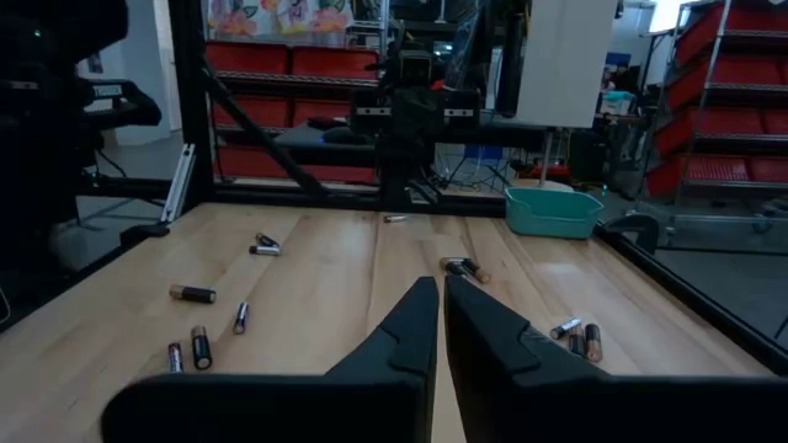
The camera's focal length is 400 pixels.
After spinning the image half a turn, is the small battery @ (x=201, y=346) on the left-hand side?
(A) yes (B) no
B
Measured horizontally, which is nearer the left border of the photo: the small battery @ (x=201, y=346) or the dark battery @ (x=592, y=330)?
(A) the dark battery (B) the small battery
B
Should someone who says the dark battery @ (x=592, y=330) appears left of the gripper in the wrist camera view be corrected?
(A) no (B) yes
B
